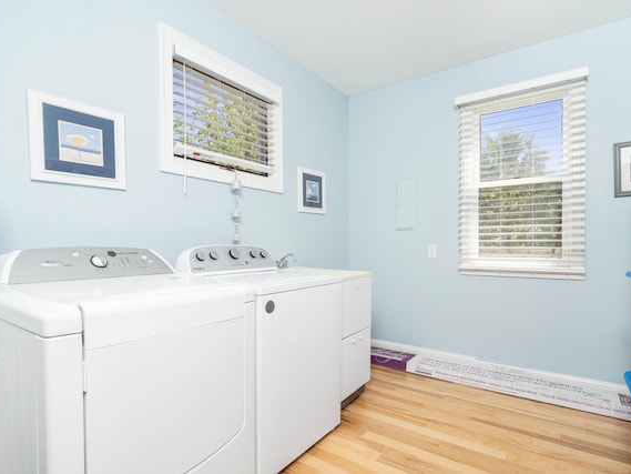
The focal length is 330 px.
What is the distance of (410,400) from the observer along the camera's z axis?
6.88 feet

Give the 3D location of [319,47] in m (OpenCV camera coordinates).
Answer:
(0.03, -1.35, 2.38)

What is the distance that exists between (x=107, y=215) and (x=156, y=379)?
0.93 meters

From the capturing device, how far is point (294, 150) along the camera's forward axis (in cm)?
255

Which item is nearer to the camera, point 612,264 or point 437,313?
point 612,264

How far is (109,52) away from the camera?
1.53 meters

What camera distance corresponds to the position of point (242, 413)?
120 centimetres

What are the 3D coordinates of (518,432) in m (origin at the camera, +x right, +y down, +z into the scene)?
(1.06, 1.02, 1.72)

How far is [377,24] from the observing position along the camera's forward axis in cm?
212

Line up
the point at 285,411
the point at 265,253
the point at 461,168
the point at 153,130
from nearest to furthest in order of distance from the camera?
the point at 285,411 → the point at 153,130 → the point at 265,253 → the point at 461,168

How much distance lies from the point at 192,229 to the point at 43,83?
0.86m

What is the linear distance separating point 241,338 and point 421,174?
2.18 m

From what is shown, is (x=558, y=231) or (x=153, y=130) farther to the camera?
(x=558, y=231)

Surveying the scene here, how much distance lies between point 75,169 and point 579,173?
113 inches

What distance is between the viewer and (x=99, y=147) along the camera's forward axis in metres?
1.49

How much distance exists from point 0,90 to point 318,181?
6.38 feet

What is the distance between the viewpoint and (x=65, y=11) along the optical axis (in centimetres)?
140

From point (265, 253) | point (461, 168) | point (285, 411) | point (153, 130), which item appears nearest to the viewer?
point (285, 411)

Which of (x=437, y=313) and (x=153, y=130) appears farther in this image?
(x=437, y=313)

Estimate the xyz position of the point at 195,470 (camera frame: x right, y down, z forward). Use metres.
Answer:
(-0.36, 0.70, 1.02)

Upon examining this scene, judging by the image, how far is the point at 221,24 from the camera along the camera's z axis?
2015mm

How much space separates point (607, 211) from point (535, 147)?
63 cm

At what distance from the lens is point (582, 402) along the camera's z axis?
197 centimetres
